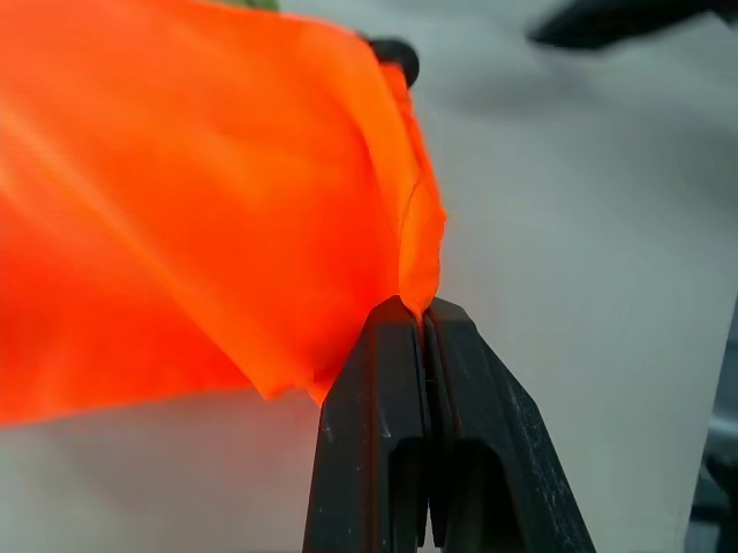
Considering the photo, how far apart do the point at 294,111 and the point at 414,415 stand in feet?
0.339

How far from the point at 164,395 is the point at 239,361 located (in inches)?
0.75

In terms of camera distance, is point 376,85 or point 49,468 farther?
point 376,85

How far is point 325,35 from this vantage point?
140mm

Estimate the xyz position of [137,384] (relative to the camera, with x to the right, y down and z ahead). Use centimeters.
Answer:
(-5.0, 2.3, 9.7)

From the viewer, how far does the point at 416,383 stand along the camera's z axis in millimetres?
66

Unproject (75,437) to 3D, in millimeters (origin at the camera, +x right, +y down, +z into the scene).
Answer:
(-64, 35, 98)

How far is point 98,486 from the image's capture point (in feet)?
0.316

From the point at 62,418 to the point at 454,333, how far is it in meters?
0.087

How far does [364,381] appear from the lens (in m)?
0.066

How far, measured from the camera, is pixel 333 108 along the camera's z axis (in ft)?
0.438

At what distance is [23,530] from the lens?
93 millimetres

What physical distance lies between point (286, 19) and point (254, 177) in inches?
2.48

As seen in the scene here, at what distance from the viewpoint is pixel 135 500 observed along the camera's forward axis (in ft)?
0.315

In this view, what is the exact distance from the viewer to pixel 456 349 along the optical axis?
0.229 ft

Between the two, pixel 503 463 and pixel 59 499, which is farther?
pixel 59 499

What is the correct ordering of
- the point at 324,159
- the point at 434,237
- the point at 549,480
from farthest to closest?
1. the point at 324,159
2. the point at 434,237
3. the point at 549,480

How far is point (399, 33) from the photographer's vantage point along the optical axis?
0.692 feet

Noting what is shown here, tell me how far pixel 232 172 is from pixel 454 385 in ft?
0.279

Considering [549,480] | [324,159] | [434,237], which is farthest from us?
[324,159]

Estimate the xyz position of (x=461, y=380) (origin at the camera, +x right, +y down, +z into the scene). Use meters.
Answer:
(0.013, 0.015, 0.065)

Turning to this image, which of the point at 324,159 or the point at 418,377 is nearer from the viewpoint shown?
the point at 418,377

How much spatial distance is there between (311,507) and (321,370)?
0.038 metres
